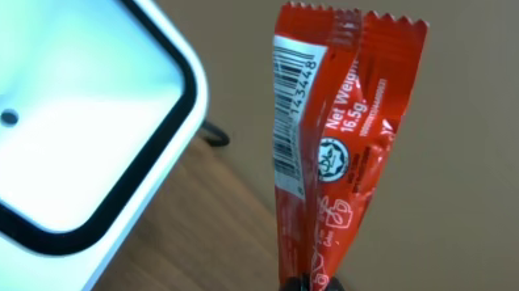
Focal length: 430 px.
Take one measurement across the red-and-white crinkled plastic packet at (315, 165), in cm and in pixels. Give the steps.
True span ~ 5.6 cm
Edges: (287, 277), (356, 10)
Span in pixels = sqrt((356 - 287)**2 + (277 - 10)**2) = 276 px
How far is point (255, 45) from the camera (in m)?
0.258
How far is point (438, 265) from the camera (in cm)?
37.3
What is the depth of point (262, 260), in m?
0.317
